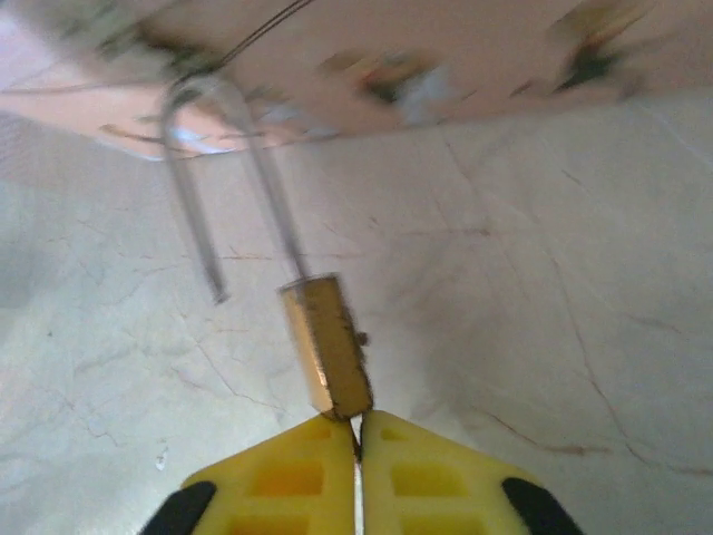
How far off are the gripper fingertips from the padlock seen at [325, 347]? Report lengths in millimetres. A rough figure will do. -> 25
How far off are the gripper fingertips from the shackle seen at [275, 205]? Report lengths in millimetres. A rough figure will do. -> 93
